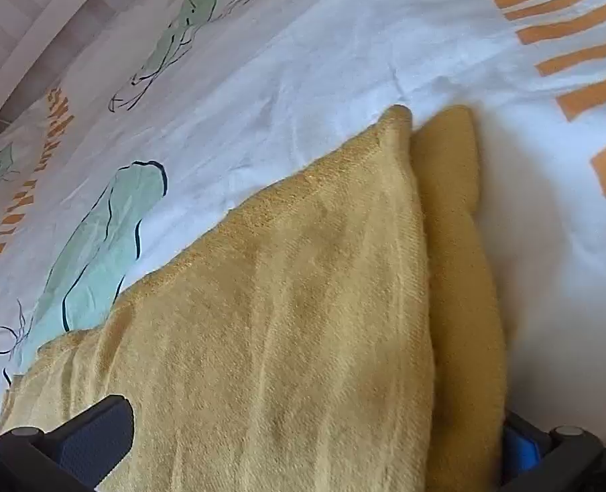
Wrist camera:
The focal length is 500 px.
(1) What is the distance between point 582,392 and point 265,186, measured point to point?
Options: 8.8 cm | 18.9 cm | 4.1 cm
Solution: 18.9 cm
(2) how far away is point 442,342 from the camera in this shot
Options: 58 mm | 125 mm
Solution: 125 mm
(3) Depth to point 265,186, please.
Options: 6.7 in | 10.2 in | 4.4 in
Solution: 10.2 in
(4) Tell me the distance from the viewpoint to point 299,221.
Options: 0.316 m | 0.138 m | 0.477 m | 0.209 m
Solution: 0.209 m
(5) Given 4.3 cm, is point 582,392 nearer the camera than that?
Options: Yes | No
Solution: No
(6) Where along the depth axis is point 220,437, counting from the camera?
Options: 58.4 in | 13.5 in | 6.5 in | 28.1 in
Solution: 6.5 in
